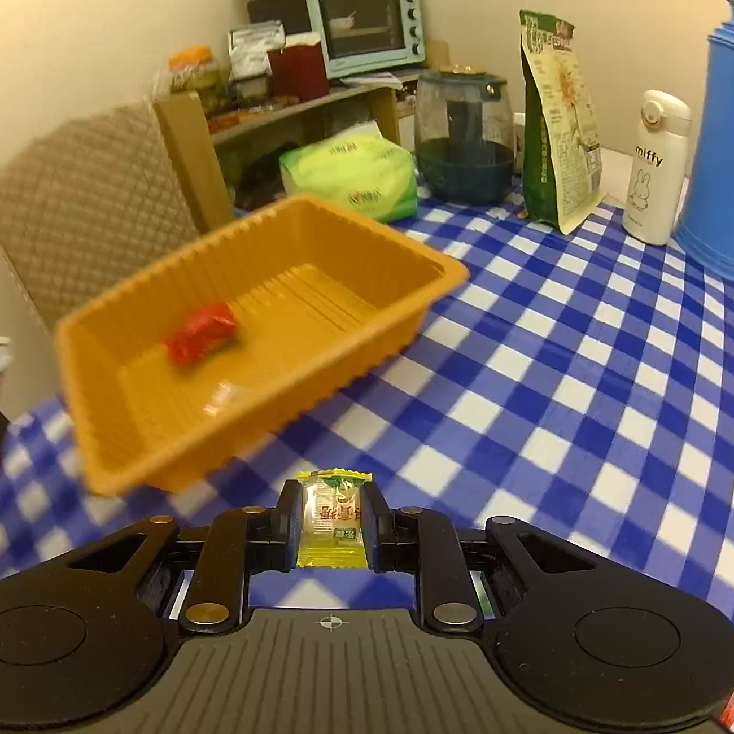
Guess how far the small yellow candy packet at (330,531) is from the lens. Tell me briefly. Maybe 127 mm.
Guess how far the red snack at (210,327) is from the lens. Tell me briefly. Maybe 329 mm.
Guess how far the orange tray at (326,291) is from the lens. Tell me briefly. Maybe 377 mm.
